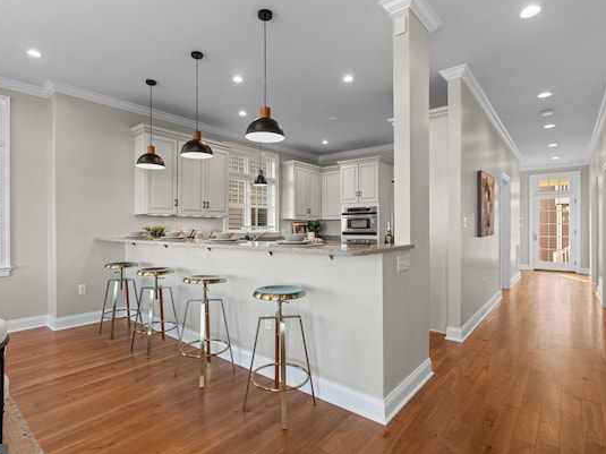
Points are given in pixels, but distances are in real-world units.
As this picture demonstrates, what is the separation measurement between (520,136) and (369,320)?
5974mm

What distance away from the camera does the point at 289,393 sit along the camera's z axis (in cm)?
254

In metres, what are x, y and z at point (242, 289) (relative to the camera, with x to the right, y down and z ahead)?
(-0.54, 0.56, 3.05)

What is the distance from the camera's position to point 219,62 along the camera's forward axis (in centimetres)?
355

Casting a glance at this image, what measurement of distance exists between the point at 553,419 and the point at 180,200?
184 inches

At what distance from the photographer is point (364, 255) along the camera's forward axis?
2169mm

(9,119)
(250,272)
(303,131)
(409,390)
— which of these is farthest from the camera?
(303,131)

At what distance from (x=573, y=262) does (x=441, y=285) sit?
24.4ft

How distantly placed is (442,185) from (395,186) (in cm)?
161

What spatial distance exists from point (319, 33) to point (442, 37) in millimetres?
1083

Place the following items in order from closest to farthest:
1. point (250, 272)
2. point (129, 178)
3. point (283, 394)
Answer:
1. point (283, 394)
2. point (250, 272)
3. point (129, 178)

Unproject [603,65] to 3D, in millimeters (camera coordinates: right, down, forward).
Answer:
(3114, -1683, 3672)

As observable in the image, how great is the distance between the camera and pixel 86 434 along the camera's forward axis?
2009 mm

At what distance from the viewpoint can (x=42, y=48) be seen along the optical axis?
127 inches

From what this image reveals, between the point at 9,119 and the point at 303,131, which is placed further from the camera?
the point at 303,131

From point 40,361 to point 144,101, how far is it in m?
3.33

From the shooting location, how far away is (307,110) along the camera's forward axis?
5015 millimetres

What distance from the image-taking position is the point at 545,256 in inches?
372

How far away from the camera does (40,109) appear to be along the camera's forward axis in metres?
4.10

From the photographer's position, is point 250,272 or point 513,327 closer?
point 250,272

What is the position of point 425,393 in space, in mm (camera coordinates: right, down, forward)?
(912, 1246, 2591)

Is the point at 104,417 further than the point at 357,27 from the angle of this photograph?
No

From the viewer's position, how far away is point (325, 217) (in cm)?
769
